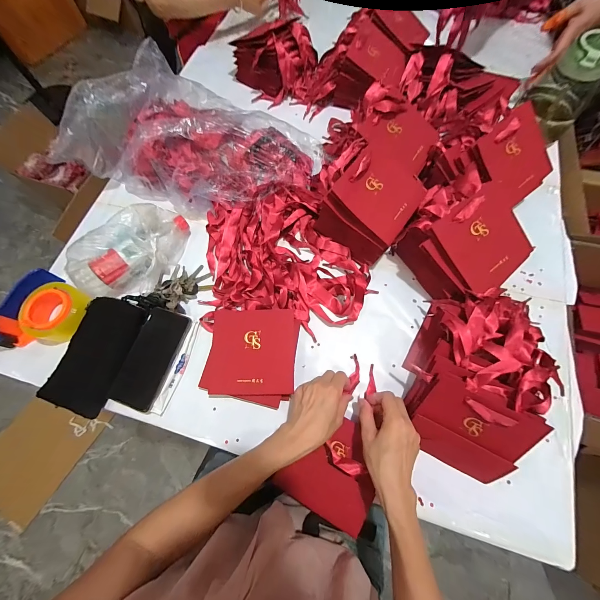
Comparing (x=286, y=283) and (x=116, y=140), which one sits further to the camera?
(x=116, y=140)

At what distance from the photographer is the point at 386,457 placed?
0.34 metres

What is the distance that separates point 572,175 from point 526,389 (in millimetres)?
599

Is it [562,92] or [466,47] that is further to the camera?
[466,47]

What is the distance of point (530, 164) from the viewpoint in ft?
1.70

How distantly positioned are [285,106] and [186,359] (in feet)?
2.19

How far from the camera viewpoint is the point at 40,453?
140.9 cm

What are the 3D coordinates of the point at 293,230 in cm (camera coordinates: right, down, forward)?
(-1.5, -14.0, 55.6)

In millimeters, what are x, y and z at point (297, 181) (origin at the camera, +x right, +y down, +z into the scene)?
(-6, -248, 578)

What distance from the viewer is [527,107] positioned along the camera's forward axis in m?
0.50

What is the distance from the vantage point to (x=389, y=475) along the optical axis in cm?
33.3

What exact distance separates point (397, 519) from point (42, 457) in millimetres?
1945

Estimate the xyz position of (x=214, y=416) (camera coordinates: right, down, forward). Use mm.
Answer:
(-144, 196, 451)

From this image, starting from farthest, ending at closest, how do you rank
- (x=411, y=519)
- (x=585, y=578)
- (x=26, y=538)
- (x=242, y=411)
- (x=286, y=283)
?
(x=26, y=538)
(x=585, y=578)
(x=286, y=283)
(x=242, y=411)
(x=411, y=519)

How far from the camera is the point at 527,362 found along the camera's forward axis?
0.37 meters

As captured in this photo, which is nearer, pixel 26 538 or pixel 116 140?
pixel 116 140

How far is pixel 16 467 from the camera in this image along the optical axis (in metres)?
1.33

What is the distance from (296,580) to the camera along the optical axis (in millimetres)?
295

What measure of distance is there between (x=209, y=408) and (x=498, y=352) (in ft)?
1.47

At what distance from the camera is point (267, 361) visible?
44.8 cm

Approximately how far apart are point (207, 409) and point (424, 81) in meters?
0.84

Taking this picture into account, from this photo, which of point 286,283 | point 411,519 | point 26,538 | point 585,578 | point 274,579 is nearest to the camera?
point 274,579

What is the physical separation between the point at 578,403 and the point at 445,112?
626mm
